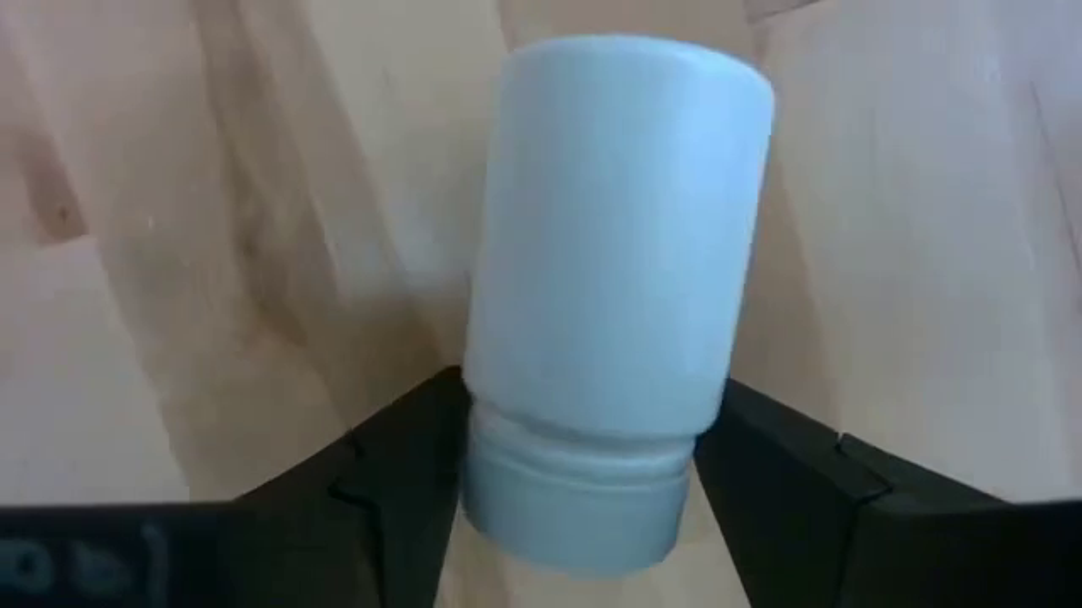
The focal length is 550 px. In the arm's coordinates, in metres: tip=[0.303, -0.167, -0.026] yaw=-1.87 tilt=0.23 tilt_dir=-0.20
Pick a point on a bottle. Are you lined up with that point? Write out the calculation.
Bottle: at (611, 289)
Spot straight below the gripper: (591, 397)
Gap right in the picture ≈ 0.000 m
Gap up in the picture ≈ 0.025 m
Picture right, in the arm's axes = (cos(yaw), sin(yaw)) = (cos(-1.87), sin(-1.87)) = (-0.295, -0.956)
Picture up, in the arm's axes = (-sin(yaw), cos(yaw)) = (0.956, -0.295)
Move = gap right · picture right + gap up · picture up = 0.000 · (-0.295, -0.956) + 0.025 · (0.956, -0.295) = (0.024, -0.007) m
Goal = tip + move = (0.303, -0.167) + (0.024, -0.007) = (0.327, -0.174) m
Distance to move = √(0.024² + (-0.007)²) = 0.025 m
Lined up (within 0.02 m)? 0.025 ≥ 0.02, so no
